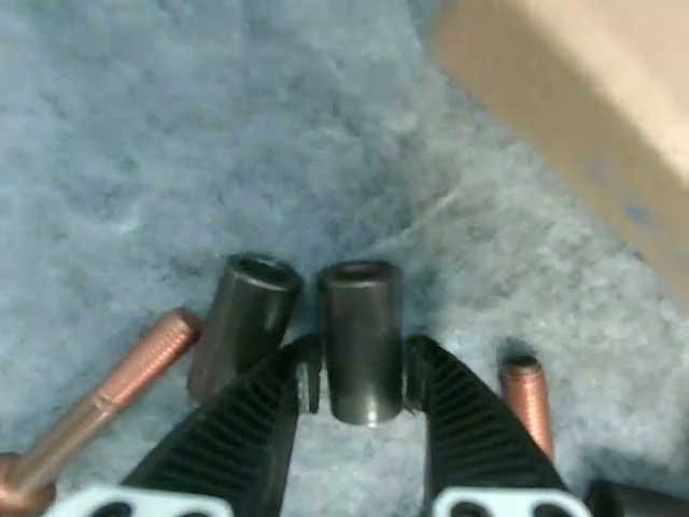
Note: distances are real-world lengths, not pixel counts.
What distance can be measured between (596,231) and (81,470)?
0.148 meters

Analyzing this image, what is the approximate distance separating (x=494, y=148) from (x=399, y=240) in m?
0.030

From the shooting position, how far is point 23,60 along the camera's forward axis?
10.9 cm

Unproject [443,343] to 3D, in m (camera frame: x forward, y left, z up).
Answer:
(0.121, -0.021, -0.021)

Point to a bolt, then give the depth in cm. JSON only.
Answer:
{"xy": [108, 393], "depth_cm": 11.9}

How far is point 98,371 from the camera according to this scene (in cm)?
12.7

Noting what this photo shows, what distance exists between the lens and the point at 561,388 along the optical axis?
123mm

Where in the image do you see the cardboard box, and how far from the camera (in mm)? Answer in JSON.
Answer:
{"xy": [560, 119], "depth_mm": 75}

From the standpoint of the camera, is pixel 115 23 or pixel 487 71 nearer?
pixel 487 71

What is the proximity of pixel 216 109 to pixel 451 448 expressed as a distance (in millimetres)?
86

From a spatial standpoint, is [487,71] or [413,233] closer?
[487,71]

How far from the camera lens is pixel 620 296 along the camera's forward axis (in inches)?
4.58

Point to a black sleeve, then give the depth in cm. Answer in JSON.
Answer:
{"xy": [359, 318], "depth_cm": 10.5}

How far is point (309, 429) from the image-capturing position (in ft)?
0.423

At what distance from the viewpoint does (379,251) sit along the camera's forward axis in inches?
4.58

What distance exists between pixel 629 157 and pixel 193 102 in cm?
8.9

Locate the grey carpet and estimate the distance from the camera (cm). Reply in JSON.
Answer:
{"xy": [129, 129], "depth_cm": 11.2}

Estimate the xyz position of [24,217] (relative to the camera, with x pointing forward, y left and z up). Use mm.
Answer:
(117, 80, 10)

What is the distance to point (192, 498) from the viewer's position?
0.243 ft

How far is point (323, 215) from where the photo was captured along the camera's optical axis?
0.377 ft
